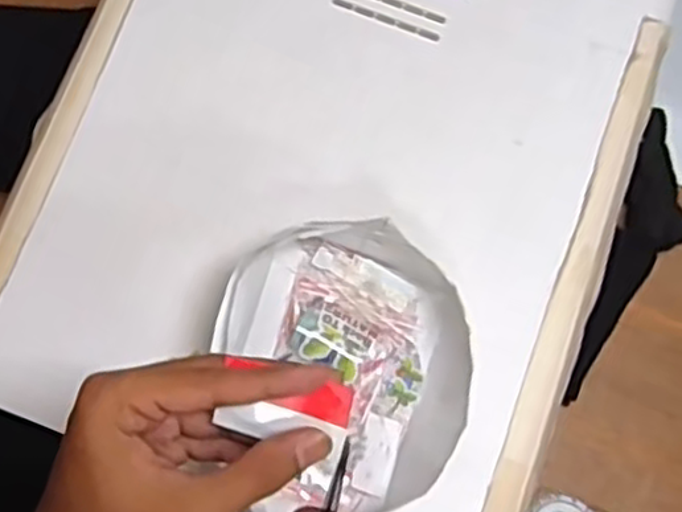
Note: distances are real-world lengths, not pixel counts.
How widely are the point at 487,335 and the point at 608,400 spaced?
0.232 metres

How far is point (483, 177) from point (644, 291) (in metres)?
0.255

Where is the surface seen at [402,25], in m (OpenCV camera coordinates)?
(0.043, -0.169, 0.634)

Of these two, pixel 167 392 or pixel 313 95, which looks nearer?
pixel 167 392

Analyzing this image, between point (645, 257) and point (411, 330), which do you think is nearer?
point (411, 330)

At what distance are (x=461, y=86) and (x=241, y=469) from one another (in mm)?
377

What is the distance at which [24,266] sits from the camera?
1.788 feet

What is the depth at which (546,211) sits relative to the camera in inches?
24.16

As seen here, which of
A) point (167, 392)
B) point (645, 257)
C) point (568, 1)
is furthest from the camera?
point (645, 257)

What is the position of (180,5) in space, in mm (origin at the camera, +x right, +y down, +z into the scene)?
(-117, -181, 601)

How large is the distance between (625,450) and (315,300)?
350 millimetres

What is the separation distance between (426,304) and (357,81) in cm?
16.8

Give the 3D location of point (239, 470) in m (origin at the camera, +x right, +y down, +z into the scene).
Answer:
(-0.042, 0.087, 0.340)

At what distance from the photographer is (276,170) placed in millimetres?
585

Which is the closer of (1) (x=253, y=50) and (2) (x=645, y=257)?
(1) (x=253, y=50)

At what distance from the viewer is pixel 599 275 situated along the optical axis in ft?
2.056

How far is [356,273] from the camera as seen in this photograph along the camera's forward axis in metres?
0.574

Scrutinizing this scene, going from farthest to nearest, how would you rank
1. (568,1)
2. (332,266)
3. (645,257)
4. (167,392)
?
(645,257) > (568,1) > (332,266) > (167,392)

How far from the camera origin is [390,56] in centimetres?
62.4

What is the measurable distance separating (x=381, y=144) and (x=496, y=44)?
11.8 cm

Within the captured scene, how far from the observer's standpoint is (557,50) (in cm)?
64.5

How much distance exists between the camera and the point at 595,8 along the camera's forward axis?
65.5 centimetres

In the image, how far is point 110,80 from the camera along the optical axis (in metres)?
0.582
